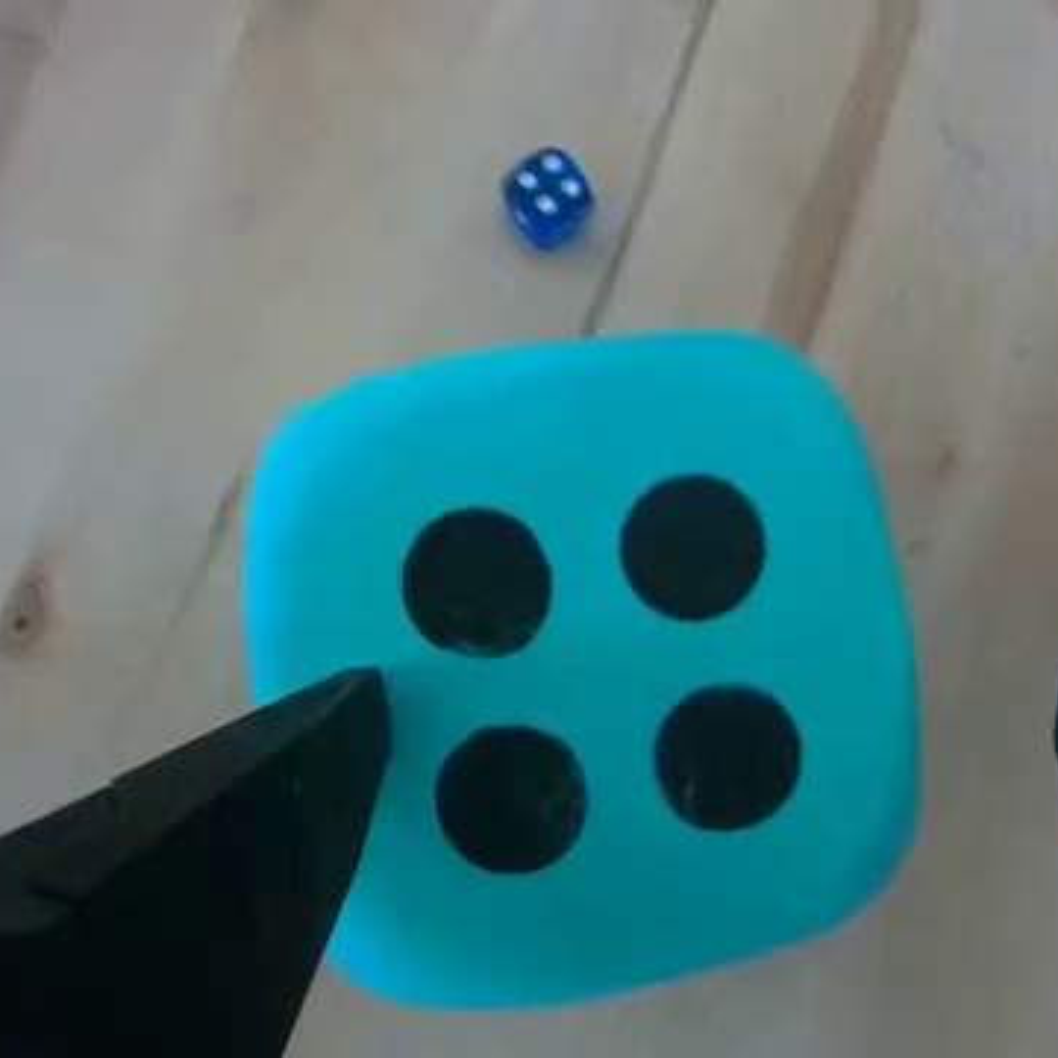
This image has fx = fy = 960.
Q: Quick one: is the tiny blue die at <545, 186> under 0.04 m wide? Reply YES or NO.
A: YES
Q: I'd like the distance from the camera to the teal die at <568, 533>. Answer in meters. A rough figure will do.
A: 0.12 m
